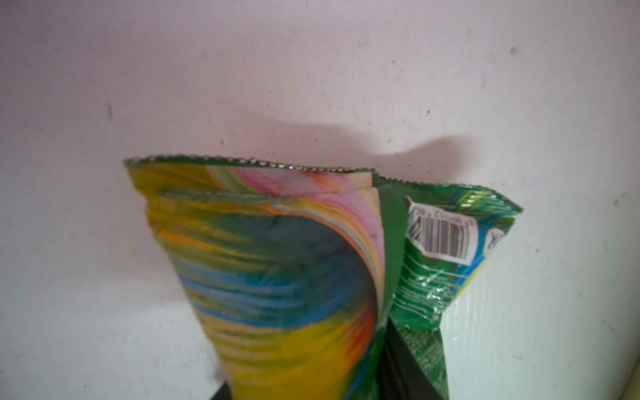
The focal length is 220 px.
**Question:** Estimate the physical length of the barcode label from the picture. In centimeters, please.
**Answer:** around 2.6 cm

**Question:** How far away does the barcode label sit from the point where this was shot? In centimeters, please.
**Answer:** around 8.0 cm

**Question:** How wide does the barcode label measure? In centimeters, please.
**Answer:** around 1.6 cm

